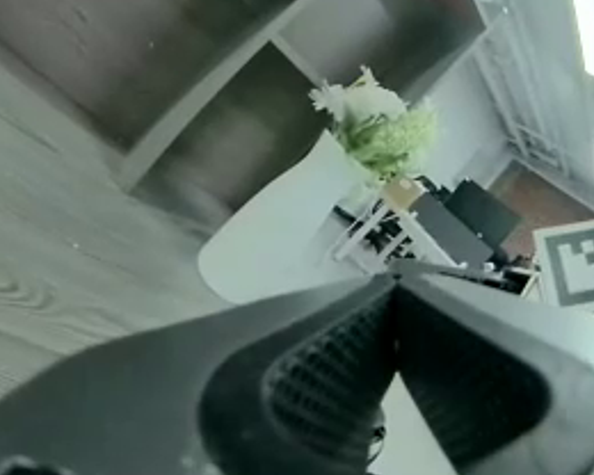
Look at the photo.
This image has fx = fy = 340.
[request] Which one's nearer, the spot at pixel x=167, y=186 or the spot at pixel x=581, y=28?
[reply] The spot at pixel x=167, y=186.
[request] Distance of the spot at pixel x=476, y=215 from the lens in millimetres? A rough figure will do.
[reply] 2405mm.
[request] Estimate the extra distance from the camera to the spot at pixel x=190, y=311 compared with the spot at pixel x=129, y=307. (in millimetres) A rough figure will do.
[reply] 62mm.
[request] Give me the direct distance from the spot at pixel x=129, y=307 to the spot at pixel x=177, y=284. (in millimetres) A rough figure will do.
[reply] 79mm.
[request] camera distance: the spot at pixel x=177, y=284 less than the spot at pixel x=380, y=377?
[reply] No.
